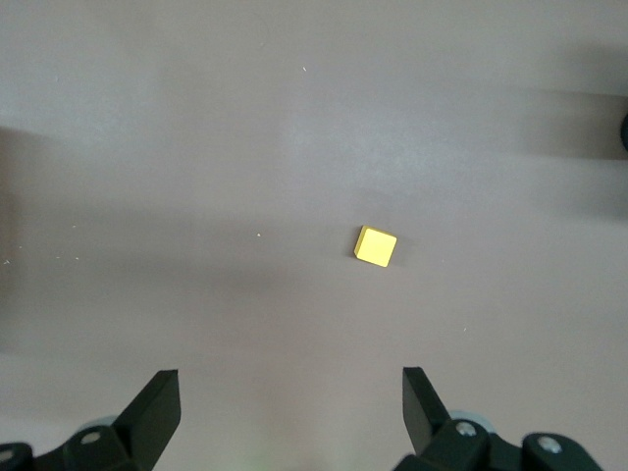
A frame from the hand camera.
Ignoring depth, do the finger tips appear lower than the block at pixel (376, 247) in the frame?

Yes.

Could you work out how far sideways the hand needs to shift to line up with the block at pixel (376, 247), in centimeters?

Looks like 10.8 cm to the right.

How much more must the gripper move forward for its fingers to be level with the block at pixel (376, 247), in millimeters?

That'd be 431 mm.

